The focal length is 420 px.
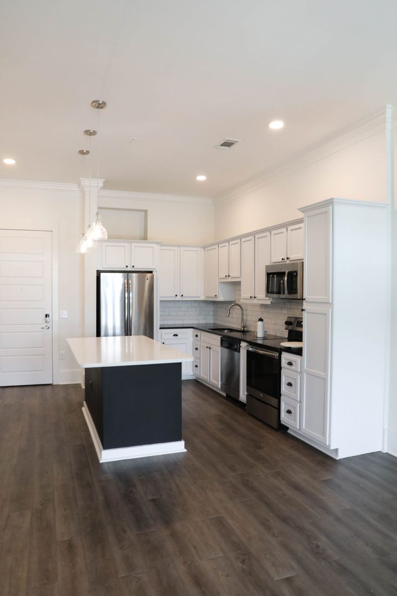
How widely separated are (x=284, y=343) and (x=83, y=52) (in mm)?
3192

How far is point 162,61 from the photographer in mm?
2943

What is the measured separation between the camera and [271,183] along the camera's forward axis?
18.1 feet

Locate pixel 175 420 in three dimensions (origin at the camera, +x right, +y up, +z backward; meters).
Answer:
(-0.21, -1.11, -3.77)

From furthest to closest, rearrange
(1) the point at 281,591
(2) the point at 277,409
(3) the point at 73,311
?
(3) the point at 73,311
(2) the point at 277,409
(1) the point at 281,591

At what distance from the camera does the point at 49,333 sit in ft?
20.9

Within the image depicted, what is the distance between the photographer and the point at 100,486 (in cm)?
313

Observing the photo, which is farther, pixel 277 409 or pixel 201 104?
pixel 277 409

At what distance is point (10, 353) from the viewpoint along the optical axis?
6223 mm

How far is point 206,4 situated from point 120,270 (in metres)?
4.48

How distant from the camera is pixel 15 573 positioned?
2148mm

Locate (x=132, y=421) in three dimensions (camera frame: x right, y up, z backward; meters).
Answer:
(-0.58, -1.08, -3.63)

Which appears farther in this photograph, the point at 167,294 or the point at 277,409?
the point at 167,294

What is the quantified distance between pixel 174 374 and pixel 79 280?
3332 mm

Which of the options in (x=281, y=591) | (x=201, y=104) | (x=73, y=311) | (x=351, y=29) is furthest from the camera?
(x=73, y=311)

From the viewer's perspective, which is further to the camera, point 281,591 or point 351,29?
point 351,29

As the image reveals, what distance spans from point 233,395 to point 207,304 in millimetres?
2388

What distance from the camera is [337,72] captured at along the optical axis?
10.0 feet

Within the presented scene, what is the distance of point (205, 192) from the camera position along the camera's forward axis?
6836 millimetres

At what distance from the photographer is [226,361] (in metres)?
5.53

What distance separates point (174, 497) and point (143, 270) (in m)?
4.13

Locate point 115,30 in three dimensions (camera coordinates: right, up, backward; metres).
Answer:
(-0.52, 1.67, -2.59)

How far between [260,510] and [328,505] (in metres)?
0.48
